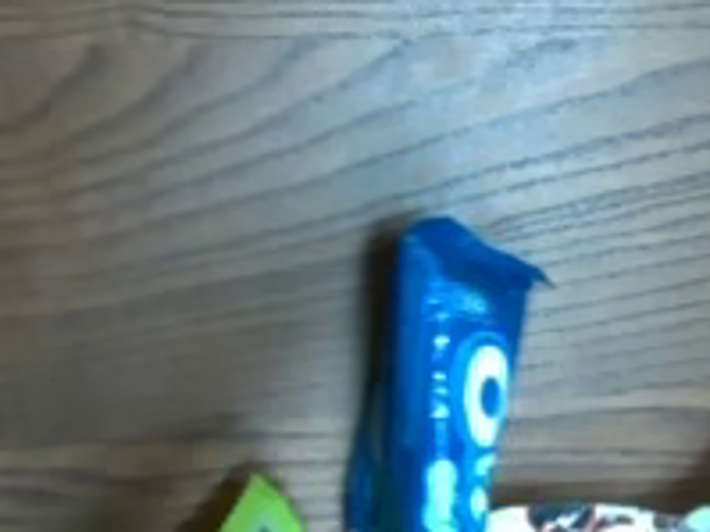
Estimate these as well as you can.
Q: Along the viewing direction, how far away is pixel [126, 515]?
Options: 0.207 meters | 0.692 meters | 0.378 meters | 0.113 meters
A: 0.378 meters
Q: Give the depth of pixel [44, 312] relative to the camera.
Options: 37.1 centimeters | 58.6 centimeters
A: 37.1 centimeters
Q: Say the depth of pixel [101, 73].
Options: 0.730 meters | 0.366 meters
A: 0.366 meters
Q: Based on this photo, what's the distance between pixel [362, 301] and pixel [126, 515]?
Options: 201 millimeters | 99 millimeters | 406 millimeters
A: 99 millimeters
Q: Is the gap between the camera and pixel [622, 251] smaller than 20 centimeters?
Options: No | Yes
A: No
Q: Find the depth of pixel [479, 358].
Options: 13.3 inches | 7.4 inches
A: 13.3 inches
